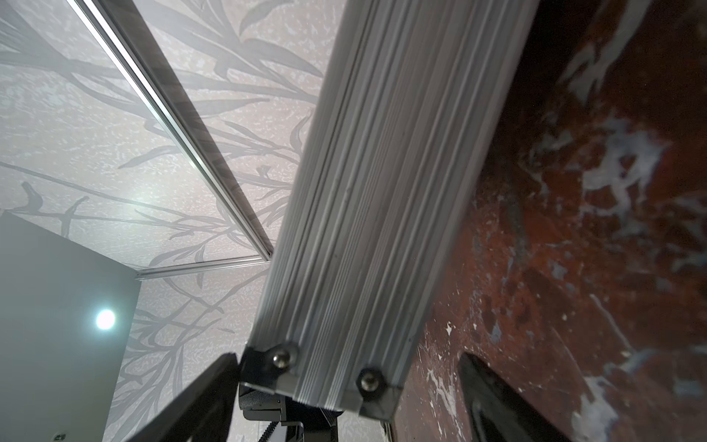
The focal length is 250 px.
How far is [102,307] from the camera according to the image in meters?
0.882

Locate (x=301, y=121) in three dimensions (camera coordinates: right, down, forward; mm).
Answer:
(-97, -206, 544)

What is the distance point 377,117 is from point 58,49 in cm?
57.8

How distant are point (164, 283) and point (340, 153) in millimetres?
1254

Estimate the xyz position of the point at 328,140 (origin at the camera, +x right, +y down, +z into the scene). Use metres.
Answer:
(-0.006, -0.025, 0.082)

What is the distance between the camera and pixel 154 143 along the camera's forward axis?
1.783 feet

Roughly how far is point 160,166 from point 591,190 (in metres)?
0.748

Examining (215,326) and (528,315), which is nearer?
(528,315)

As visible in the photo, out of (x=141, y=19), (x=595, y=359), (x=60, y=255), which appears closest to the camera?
(x=595, y=359)

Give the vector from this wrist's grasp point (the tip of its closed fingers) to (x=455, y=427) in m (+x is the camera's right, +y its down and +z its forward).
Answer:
(0.108, 0.138, 0.150)

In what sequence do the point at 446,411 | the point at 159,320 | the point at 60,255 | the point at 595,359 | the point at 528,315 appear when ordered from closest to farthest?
the point at 595,359
the point at 528,315
the point at 446,411
the point at 60,255
the point at 159,320

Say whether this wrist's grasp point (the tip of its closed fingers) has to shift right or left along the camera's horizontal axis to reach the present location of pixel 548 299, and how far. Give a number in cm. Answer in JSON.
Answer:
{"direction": "right", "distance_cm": 9.8}

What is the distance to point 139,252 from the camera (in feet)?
3.017

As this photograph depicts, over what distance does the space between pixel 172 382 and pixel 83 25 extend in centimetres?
98.8

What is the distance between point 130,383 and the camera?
0.886 m

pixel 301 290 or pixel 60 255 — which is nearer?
pixel 301 290

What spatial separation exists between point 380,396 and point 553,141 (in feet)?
0.400

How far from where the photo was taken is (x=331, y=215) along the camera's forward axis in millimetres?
84

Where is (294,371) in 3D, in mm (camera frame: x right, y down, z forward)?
(-18, 50, 89)

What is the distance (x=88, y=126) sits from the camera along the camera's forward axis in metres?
0.490

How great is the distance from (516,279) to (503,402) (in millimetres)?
92

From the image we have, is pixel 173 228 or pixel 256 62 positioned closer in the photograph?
pixel 256 62

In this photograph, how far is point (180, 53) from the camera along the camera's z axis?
40.5 cm

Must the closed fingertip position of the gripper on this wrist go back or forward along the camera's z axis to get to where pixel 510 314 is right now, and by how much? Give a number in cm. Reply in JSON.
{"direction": "forward", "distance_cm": 5.4}

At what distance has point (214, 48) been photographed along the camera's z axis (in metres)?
0.406

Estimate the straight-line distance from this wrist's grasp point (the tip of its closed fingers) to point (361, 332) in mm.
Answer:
18

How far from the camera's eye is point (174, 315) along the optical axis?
0.990m
